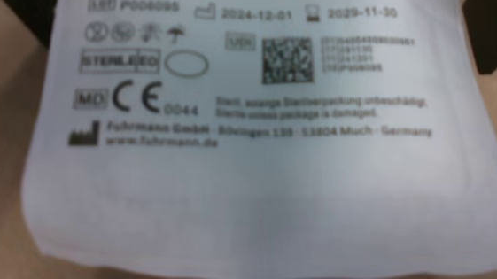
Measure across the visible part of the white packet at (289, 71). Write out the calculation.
Physical size ≈ 6.9 cm
Edges: (50, 59), (474, 81)
Apparent size = sqrt((474 - 50)^2 + (81 - 59)^2) = 425 px
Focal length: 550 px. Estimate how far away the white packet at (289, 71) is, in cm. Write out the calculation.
Distance = focal length * physical size / apparent size = 550 * 6.9 / 425 = 8.9 cm
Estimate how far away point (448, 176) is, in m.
0.08
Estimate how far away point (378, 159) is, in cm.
8.2
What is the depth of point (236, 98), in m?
0.09
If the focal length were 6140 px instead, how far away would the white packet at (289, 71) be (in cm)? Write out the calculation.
Distance = focal length * physical size / apparent size = 6140 * 6.9 / 425 = 99.7 cm
